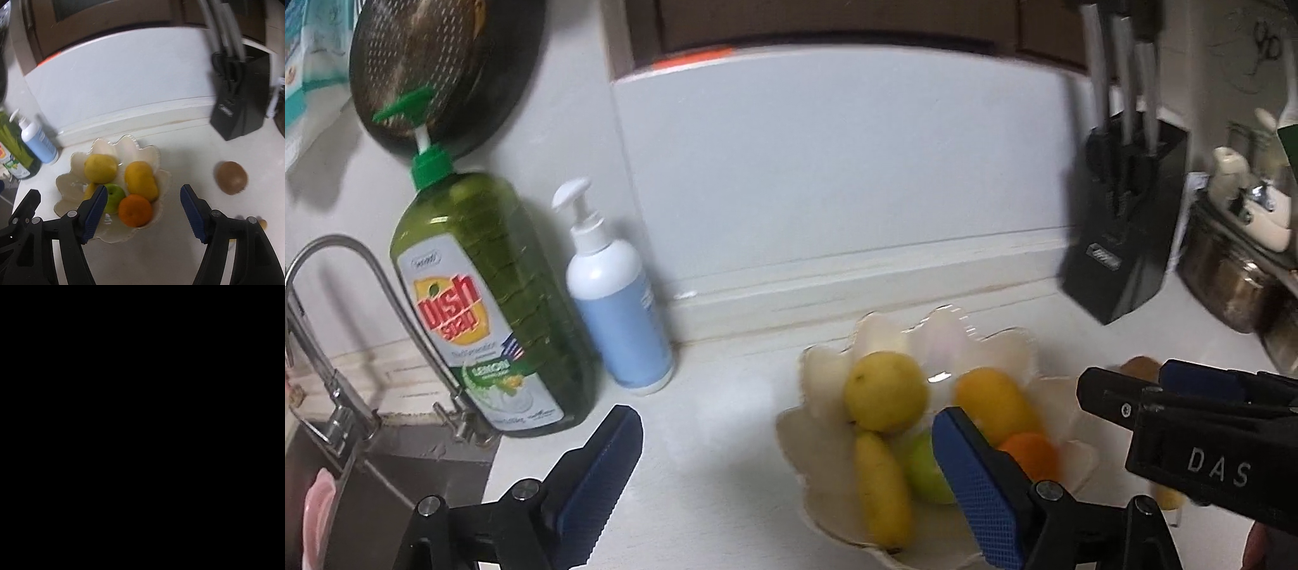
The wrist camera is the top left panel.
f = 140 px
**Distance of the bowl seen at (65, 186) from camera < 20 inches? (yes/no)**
yes

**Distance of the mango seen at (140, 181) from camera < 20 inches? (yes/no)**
yes

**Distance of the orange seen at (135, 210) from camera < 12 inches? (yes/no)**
yes

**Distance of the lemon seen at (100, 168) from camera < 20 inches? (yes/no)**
yes

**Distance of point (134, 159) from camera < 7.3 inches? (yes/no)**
no

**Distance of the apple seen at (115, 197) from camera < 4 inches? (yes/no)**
no

